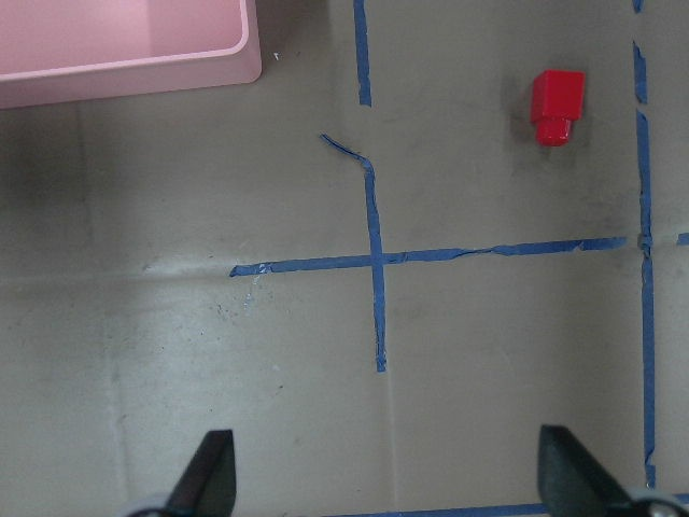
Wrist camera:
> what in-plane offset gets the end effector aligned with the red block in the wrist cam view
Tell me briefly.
Roughly 156mm right and 166mm up.
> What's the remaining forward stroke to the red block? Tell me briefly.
It's 260mm.
